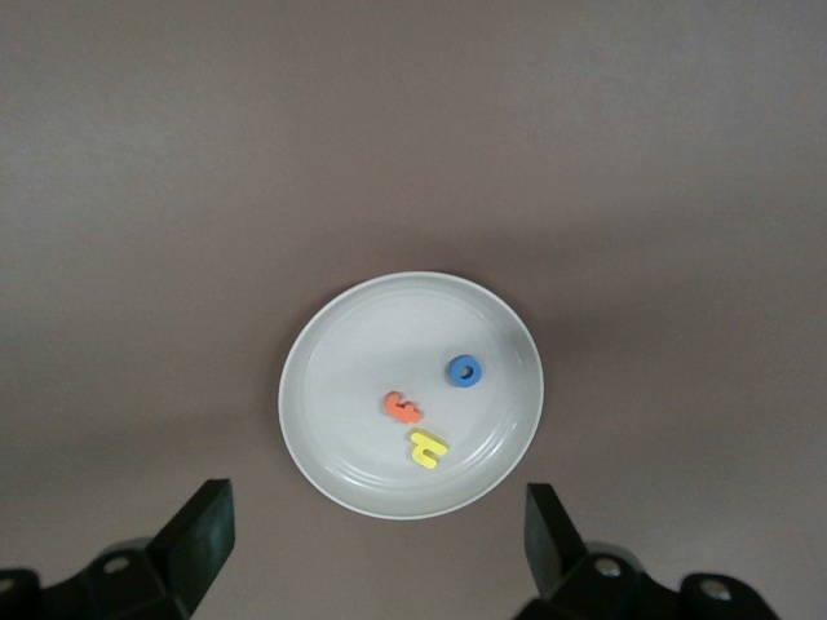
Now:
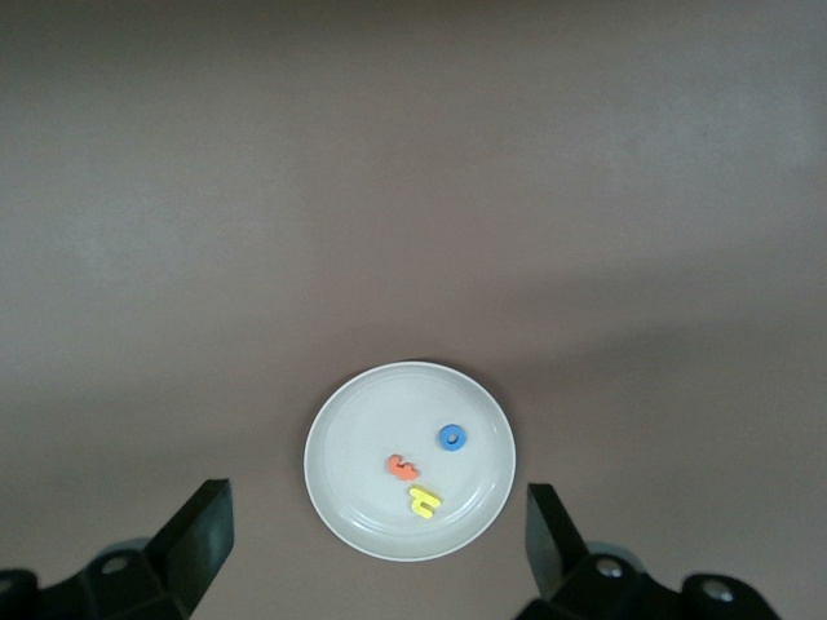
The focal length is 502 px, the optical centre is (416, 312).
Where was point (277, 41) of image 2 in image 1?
out of view
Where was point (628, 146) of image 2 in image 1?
out of view
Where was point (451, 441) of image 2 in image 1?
[464, 375]
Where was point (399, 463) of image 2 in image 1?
[399, 402]
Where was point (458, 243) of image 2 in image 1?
[481, 118]
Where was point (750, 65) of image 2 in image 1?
out of view
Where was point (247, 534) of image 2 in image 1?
hidden
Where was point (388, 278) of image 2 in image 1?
[388, 162]
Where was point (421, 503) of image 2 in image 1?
[424, 450]
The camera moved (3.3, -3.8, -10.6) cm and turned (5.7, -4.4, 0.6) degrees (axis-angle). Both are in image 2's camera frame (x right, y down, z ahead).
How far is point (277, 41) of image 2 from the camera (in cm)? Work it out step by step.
Same point in image 1: out of view, so can't triangulate
Depth by eye ≈ 43.3 cm
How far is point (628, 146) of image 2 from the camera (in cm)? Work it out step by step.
Same point in image 1: out of view, so can't triangulate
Depth by eye ≈ 45.8 cm
